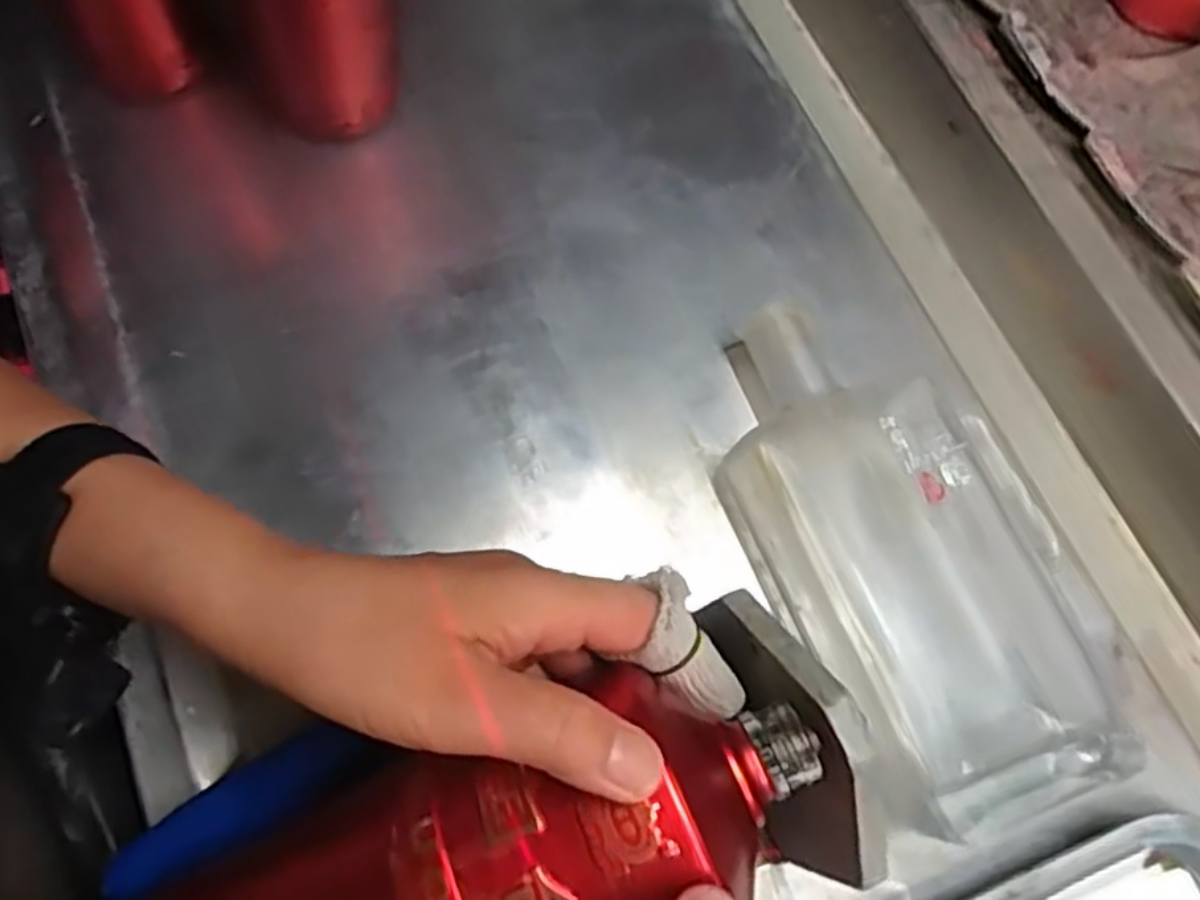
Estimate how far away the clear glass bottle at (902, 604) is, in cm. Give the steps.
Endpoints: (748, 321), (1073, 796)
True size ≈ 24.9 cm
Size in pixels = √((1073 - 748)² + (796 - 321)²) = 576 px
Focal length ≈ 860 px
Depth = focal length · true size / size in pixels = 860 · 24.9 / 576 = 37.2 cm
